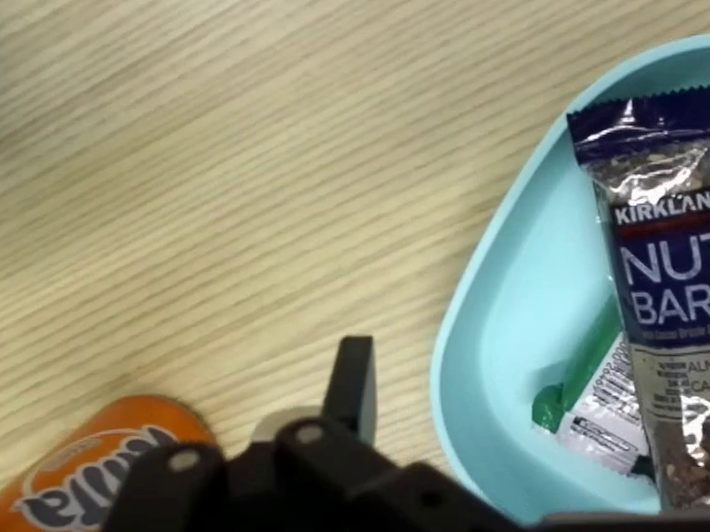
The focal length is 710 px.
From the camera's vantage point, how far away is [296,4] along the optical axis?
25.8cm

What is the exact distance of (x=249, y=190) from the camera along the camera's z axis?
0.901ft

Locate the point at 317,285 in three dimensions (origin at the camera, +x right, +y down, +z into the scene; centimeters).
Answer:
(-1.4, 0.8, 27.6)

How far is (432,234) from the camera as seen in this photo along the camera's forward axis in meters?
0.264

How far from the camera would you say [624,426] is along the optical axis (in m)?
0.247

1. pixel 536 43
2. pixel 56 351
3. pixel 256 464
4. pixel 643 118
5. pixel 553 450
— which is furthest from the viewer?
pixel 56 351

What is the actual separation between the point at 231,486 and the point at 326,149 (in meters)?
0.171

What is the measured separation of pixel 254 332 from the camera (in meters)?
0.285

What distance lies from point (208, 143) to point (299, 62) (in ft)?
0.150

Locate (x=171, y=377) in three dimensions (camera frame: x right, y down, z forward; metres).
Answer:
(-0.073, 0.045, 0.296)

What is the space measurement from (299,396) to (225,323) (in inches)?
1.62

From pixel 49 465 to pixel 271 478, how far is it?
0.576 ft

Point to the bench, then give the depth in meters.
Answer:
(223,162), 0.274 meters

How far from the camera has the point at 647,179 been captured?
0.662 feet

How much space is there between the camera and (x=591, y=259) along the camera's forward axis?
254 mm

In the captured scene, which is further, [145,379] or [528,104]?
[145,379]

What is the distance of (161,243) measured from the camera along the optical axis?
28.6 centimetres

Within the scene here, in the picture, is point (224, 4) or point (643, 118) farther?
point (224, 4)
